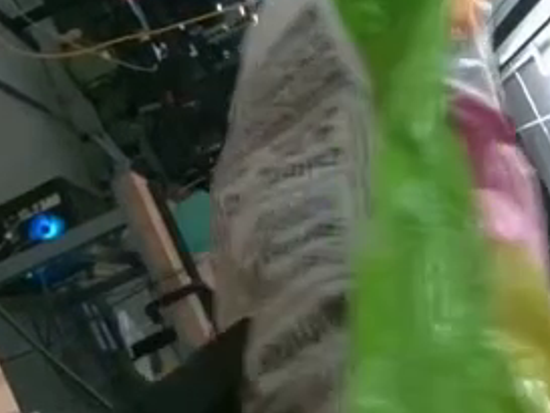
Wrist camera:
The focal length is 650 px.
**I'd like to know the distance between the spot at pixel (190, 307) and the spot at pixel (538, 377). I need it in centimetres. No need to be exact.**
around 178 centimetres

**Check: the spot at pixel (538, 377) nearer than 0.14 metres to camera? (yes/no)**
yes

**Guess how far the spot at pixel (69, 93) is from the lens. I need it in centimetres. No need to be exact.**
around 521 centimetres

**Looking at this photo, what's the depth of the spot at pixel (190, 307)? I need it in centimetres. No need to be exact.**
around 181 centimetres

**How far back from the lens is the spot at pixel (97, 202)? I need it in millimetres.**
around 2641 millimetres

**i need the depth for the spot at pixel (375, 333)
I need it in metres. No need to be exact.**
around 0.06 metres

